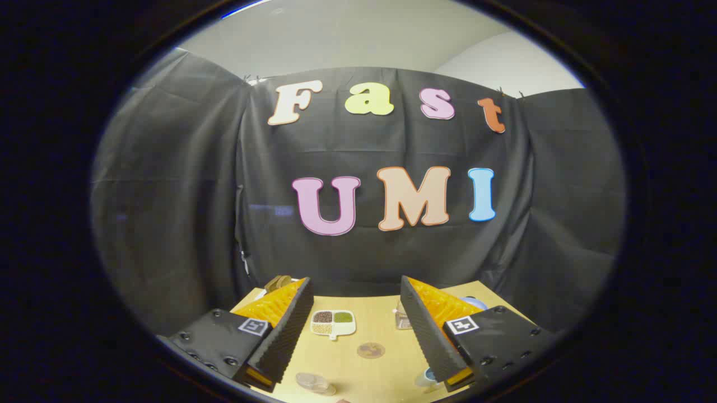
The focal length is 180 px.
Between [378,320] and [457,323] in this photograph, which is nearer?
[457,323]

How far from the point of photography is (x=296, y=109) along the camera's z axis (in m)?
0.77

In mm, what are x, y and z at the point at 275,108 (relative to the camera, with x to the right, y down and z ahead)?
(-473, -622, 765)

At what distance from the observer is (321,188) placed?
0.81 meters

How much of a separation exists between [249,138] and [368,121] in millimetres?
626

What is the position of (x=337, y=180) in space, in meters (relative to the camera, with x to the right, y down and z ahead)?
(-0.115, -0.145, 0.808)

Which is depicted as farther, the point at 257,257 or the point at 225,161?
the point at 257,257

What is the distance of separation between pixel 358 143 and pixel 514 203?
3.184 ft

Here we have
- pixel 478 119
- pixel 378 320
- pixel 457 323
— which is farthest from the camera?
pixel 478 119

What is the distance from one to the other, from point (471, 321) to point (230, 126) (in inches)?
44.77

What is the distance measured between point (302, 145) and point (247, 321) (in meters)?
0.87

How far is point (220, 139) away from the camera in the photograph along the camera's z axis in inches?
25.77

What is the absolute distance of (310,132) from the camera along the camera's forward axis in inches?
30.95

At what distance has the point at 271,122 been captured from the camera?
0.77 meters

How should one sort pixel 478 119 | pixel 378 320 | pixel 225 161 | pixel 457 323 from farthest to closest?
pixel 478 119 → pixel 225 161 → pixel 378 320 → pixel 457 323

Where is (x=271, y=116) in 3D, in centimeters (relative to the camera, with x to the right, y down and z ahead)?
(-48.6, -56.0, 76.9)

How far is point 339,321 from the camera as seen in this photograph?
1.772 ft

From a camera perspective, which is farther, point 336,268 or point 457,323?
point 336,268

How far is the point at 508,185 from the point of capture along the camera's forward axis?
820 millimetres

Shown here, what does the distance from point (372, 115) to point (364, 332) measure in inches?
41.09

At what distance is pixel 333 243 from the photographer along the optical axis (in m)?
0.84

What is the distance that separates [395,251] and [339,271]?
0.30 metres

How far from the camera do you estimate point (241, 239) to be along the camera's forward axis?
2.604 feet
